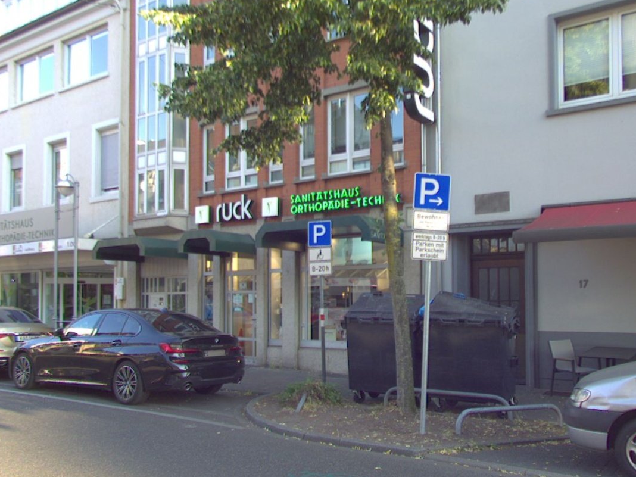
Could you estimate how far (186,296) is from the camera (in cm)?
1493

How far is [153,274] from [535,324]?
993cm

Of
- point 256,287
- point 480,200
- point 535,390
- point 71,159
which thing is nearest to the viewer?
point 535,390

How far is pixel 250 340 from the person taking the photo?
13.6 metres

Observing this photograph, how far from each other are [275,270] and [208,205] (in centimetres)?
257

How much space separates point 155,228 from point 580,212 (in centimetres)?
1007

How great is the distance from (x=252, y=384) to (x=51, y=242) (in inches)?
403

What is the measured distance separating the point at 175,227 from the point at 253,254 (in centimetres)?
254

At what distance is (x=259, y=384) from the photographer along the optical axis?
1116 centimetres

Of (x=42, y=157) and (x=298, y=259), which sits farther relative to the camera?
(x=42, y=157)

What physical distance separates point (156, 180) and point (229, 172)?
2.00m

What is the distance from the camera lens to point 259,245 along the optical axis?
1176 cm

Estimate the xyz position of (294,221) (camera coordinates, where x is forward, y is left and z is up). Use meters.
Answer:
(12.99, 0.49, 0.35)

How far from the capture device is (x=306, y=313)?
12765mm

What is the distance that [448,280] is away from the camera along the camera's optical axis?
10.9 metres

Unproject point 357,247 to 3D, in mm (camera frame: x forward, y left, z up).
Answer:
(12174, -827, -186)

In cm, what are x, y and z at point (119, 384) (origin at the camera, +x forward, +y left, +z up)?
(893, 298, -214)

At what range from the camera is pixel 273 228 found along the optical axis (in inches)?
456

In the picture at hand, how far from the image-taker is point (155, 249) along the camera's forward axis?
14.1m

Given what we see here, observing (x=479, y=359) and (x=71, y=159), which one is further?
(x=71, y=159)

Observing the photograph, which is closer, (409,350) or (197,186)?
(409,350)

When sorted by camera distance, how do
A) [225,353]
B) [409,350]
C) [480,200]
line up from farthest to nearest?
1. [480,200]
2. [225,353]
3. [409,350]

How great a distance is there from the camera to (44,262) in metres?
17.8
